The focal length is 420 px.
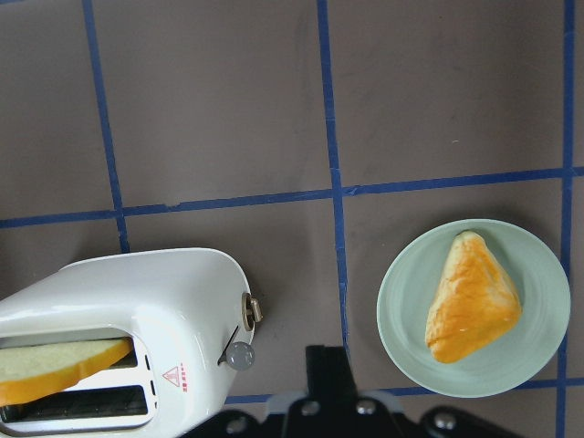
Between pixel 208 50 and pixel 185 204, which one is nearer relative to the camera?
pixel 208 50

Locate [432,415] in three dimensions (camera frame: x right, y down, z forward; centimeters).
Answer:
(3.4, 5.1, 10.7)

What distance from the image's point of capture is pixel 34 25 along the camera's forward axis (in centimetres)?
44.5

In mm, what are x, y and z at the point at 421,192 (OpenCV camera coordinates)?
(132, -26, 452)

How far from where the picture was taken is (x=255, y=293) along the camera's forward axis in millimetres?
484

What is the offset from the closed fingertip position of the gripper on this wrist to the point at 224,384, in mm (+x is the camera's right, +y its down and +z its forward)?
(-71, 79, 188)

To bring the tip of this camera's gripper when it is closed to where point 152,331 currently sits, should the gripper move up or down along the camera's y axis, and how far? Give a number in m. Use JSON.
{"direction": "down", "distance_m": 0.028}

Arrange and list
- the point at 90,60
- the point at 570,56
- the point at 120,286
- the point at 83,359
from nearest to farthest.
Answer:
the point at 83,359
the point at 120,286
the point at 570,56
the point at 90,60

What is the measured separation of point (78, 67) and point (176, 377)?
1.116 feet

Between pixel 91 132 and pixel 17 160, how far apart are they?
9.5 centimetres

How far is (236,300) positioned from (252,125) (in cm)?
18.4

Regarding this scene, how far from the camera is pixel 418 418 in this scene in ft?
1.636

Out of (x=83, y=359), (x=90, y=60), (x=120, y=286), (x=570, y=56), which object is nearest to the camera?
(x=83, y=359)

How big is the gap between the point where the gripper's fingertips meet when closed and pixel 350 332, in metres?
0.338

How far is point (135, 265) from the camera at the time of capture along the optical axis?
425mm

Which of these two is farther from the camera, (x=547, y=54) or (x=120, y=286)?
(x=547, y=54)

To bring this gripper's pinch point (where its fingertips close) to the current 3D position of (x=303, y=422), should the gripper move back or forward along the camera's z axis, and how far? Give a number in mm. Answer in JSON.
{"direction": "back", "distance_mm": 53}

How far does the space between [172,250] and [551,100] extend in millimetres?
426

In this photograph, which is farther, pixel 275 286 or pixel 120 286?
pixel 275 286

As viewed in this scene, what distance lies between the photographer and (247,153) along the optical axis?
1.497 ft

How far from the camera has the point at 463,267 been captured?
425mm

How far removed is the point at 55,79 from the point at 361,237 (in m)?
0.374

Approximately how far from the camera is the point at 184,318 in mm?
326

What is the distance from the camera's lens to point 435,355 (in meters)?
0.441

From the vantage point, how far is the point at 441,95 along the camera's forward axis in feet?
1.418

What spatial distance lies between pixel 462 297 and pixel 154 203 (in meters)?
0.343

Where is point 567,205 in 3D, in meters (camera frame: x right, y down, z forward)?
(0.285, -0.011, 0.444)
